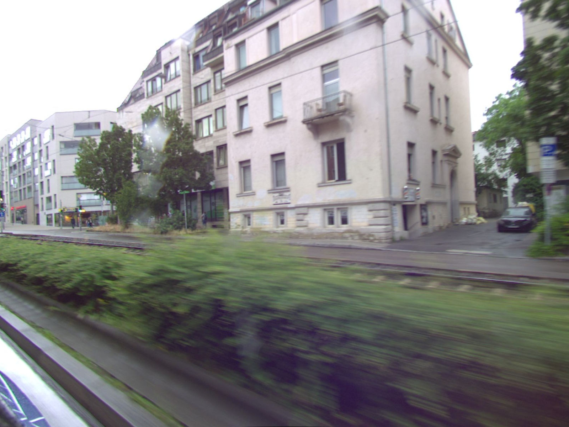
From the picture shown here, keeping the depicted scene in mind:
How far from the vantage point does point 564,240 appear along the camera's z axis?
1199 centimetres

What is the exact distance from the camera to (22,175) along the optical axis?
74.7 meters

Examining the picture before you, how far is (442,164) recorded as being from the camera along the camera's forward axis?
977 inches

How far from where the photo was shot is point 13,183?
80229 millimetres

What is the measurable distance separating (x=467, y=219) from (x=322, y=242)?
15.6 metres

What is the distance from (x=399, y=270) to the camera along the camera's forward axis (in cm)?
958

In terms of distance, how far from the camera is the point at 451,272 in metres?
8.74

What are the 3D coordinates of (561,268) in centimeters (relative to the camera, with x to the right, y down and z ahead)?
(795, 153, 1008)

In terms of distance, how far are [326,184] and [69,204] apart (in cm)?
5508

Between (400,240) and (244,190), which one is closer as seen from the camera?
(400,240)

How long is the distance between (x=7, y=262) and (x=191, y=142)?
74.2 ft

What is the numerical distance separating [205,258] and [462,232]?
54.3 feet

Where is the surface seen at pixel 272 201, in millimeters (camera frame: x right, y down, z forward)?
(-758, -738, 22834)

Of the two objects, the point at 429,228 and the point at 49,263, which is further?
the point at 429,228

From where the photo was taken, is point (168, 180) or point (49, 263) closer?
point (49, 263)

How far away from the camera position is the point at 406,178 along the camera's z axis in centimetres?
1992

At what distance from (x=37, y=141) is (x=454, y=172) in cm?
7254

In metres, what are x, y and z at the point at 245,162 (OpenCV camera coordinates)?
(-2.64, -3.44, 24.48)

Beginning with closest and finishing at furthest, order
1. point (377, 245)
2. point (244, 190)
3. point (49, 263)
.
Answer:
point (49, 263)
point (377, 245)
point (244, 190)

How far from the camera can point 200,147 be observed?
33666 mm

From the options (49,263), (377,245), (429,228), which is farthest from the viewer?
(429,228)

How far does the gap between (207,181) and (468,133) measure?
22537 millimetres

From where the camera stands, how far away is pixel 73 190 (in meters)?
59.9
